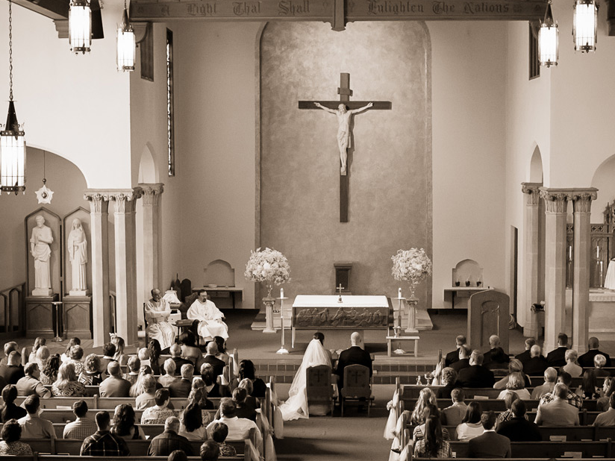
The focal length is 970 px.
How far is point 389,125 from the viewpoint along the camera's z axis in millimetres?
22494

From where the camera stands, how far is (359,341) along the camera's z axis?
48.1 feet

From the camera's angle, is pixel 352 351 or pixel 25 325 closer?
pixel 352 351

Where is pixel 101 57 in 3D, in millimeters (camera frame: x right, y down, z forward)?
(-3627, -3049, 17294)

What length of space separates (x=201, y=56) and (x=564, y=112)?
8.86m

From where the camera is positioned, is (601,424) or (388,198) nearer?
(601,424)

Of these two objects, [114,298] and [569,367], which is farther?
[114,298]

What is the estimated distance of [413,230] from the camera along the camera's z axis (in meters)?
22.6

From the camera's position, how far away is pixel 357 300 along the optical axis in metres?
18.8

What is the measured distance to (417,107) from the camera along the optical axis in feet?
73.6

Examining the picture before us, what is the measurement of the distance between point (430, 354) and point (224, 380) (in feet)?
20.1

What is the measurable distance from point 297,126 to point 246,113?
1209mm

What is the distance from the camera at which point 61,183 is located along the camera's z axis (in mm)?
20000

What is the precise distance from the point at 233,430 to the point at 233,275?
12183 mm

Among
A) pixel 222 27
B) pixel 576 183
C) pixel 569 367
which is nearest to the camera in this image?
pixel 569 367

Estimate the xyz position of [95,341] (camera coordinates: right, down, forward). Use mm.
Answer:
(-3831, 2000, 17664)

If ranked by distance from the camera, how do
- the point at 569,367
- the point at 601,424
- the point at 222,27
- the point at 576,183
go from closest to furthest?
the point at 601,424, the point at 569,367, the point at 576,183, the point at 222,27

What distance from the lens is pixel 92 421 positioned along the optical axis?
10.2 m

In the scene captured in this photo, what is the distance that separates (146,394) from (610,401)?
205 inches

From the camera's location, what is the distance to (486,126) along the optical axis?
22123 millimetres

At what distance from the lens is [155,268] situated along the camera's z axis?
781 inches

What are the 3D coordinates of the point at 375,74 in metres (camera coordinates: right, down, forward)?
(1.55, -3.58, 22.40)

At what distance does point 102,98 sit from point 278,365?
568cm
